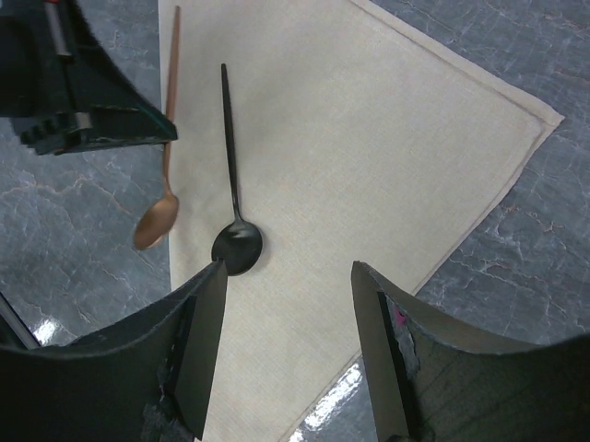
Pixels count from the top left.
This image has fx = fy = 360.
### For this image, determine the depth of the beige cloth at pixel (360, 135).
319 millimeters

